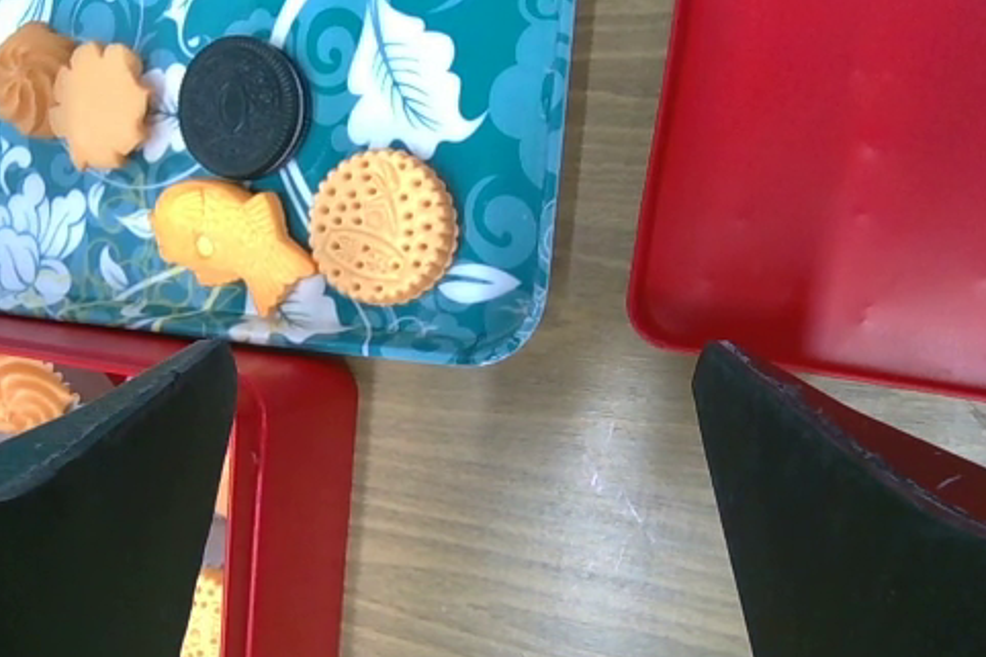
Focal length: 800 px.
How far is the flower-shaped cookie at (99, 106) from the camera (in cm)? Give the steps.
Actual size: about 4.2 cm
Endpoints: (99, 44), (99, 166)
Apparent size = 166 - 44 = 122 px
Depth = focal length * actual size / apparent size = 800 * 4.2 / 122 = 27.5 cm
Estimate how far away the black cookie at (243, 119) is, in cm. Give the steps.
Actual size: about 4.5 cm
Endpoints: (243, 37), (243, 179)
Apparent size = 179 - 37 = 142 px
Depth = focal length * actual size / apparent size = 800 * 4.5 / 142 = 25.4 cm
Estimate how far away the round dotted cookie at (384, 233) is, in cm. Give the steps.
Actual size: about 4.6 cm
Endpoints: (384, 150), (384, 303)
Apparent size = 303 - 150 = 153 px
Depth = focal length * actual size / apparent size = 800 * 4.6 / 153 = 24.1 cm
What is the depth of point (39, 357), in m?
0.23
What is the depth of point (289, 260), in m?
0.26
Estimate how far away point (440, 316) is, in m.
0.25
